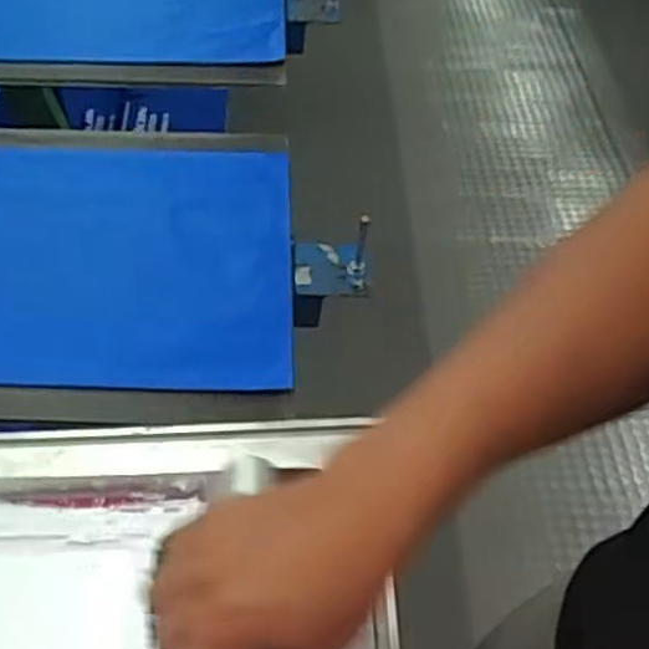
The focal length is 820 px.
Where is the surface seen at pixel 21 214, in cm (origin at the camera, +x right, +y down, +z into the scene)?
(-32.0, -11.7, 83.8)

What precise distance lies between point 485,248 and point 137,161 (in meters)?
1.252

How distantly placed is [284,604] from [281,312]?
452 mm

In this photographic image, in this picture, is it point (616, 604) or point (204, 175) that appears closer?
point (616, 604)

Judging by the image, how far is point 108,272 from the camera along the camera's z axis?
2.673ft

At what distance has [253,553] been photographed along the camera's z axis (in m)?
0.355

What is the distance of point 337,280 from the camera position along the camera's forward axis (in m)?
0.819

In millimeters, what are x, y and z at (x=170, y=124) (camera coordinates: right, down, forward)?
(-437, -561, 2300)

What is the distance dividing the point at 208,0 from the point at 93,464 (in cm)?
78.3

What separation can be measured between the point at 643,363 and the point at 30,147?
70.3 cm

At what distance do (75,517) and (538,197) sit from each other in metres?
1.783

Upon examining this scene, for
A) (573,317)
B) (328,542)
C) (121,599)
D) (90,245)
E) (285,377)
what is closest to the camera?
(328,542)

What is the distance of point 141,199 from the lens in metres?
0.866

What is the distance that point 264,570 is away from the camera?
35.1 cm

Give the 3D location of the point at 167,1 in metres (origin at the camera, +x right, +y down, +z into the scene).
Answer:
(-0.212, -0.428, 1.096)

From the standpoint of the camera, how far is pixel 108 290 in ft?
2.634

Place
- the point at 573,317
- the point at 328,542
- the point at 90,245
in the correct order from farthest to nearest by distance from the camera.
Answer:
the point at 90,245
the point at 573,317
the point at 328,542

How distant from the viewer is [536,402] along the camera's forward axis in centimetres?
40.6

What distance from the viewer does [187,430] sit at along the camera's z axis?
0.562 metres

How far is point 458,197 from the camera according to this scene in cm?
220.4

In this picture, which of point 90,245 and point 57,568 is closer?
point 57,568

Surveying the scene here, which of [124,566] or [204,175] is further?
[204,175]

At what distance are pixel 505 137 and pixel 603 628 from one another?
6.496ft
